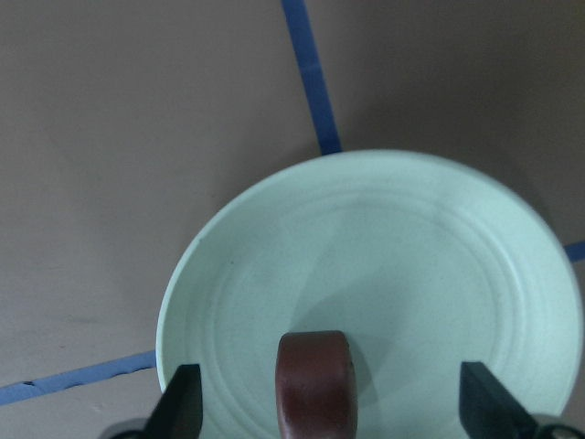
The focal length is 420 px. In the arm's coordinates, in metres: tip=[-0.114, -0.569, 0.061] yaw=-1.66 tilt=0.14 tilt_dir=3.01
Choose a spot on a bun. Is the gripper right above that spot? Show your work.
Bun: pixel (313, 384)
Going straight down, the gripper lands at: (319, 306)
Error right in the picture ≈ -0.005 m
Error up in the picture ≈ -0.022 m
Picture right, in the arm's axes = (cos(yaw), sin(yaw)) = (cos(-1.66), sin(-1.66)) = (-0.089, -0.996)
Picture up, in the arm's axes = (-sin(yaw), cos(yaw)) = (0.996, -0.089)
Move = error right · picture right + error up · picture up = -0.005 · (-0.089, -0.996) + (-0.022) · (0.996, -0.089) = (-0.021, 0.007) m
New position = tip + move = (-0.114, -0.569) + (-0.021, 0.007) = (-0.135, -0.562) m
Distance to move = √((-0.021)² + 0.007²) = 0.022 m
Lined up (within 0.02 m)? 0.022 ≥ 0.02, so no
